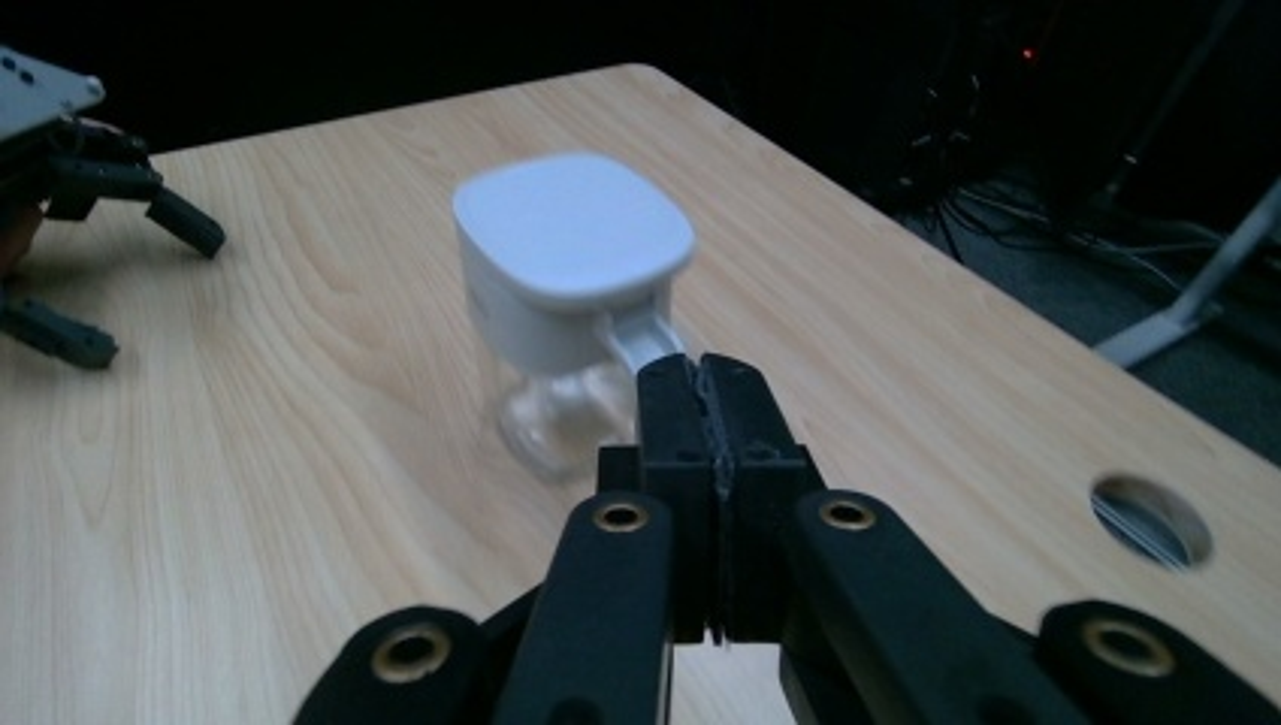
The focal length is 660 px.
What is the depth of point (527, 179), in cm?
25.1
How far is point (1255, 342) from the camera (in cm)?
142.9
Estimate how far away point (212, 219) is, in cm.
38.1
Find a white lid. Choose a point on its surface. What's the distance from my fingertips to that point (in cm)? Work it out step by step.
Where the fingertips would meet: pixel (691, 400), depth ≈ 11.2 cm
White lid: pixel (575, 228), depth ≈ 23.1 cm
Ahead = object depth - fingertip depth = 23.1 - 11.2 = 11.9 cm
Right of the fingertips ≈ -3.1 cm
Down from the fingertips ≈ -5.4 cm
Total distance = √(ahead² + right² + down²) = √(11.9² + (-3.1)² + (-5.4)²) = 13.4 cm
